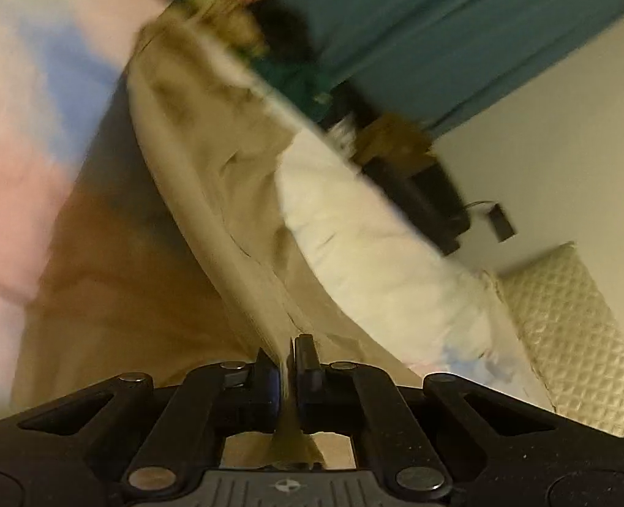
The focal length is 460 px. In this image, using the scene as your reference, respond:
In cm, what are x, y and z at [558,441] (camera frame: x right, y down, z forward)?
(4.3, 3.3, 6.5)

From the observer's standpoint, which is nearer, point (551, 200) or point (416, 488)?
point (416, 488)

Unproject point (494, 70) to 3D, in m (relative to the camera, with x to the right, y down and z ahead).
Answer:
(0.910, -0.885, 1.959)

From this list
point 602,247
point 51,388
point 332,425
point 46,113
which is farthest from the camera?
point 602,247

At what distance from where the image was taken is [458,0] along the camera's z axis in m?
1.610

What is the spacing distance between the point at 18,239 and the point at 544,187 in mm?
2179

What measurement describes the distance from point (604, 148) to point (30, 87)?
7.469ft

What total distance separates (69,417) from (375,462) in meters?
0.058

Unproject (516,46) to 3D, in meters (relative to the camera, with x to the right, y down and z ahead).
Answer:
(1.004, -0.980, 1.853)

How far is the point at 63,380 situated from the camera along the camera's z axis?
0.762 ft

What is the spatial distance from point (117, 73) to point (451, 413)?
0.484 m

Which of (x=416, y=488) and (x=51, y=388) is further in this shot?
(x=51, y=388)

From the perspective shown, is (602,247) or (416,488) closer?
(416,488)

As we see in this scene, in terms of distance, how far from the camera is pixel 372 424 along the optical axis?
0.251 ft

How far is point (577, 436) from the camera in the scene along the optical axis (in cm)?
6.6

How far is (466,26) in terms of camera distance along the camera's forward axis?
174.0 centimetres

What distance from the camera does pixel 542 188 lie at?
1.960 m

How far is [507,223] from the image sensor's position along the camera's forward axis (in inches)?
75.09

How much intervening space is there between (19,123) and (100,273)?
0.466ft

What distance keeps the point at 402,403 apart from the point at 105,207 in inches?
12.36

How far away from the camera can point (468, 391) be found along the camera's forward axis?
0.090 meters

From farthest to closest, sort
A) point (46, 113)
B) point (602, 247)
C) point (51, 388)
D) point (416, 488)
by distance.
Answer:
point (602, 247)
point (46, 113)
point (51, 388)
point (416, 488)

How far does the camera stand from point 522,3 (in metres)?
1.668
